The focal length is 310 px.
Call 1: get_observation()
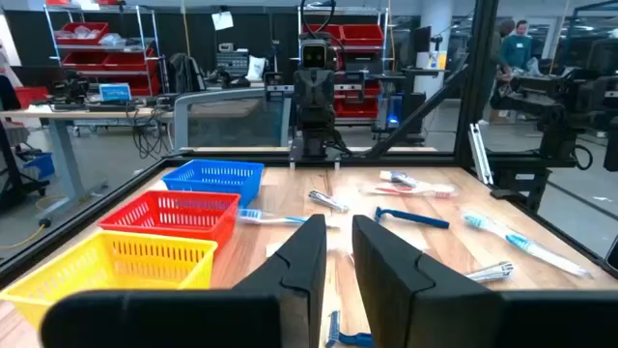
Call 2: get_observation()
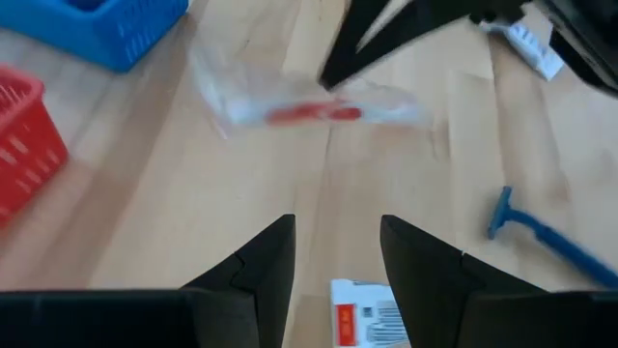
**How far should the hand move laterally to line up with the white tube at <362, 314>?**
0.7 in to the right

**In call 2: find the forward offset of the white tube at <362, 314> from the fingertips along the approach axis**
about 1.3 in

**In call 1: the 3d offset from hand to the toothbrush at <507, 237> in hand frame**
10.7 in to the right, 7.1 in down, 11.7 in forward

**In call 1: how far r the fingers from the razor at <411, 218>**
about 16.5 in

